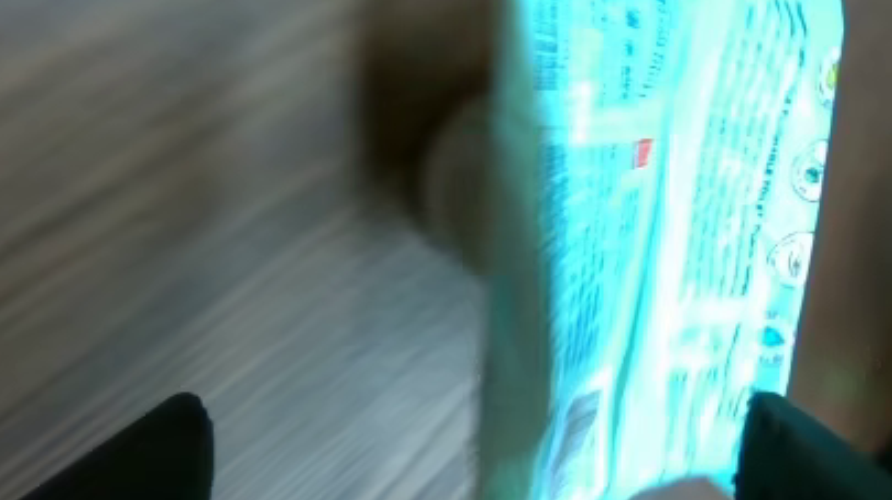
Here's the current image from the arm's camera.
What's the forward offset of the teal pack at [670, 38] from the fingertips along the tool axis (cm)? Roughly is fine. -> 5
Where's the teal pack at [670, 38] relative to the claw, left or right? -> right
